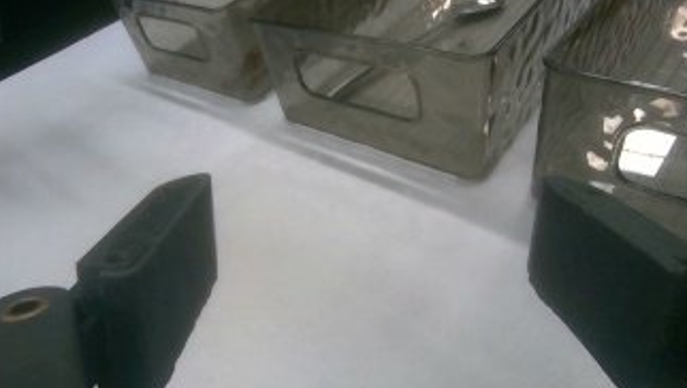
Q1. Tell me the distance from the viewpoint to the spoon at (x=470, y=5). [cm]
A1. Around 38.5 cm

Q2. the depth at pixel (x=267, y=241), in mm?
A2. Around 248 mm

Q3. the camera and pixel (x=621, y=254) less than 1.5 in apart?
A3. No

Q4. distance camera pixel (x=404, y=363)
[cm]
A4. Around 18.9 cm

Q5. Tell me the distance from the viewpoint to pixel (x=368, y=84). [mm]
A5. Around 336 mm

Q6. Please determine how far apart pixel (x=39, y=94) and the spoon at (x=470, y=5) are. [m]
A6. Around 0.403 m

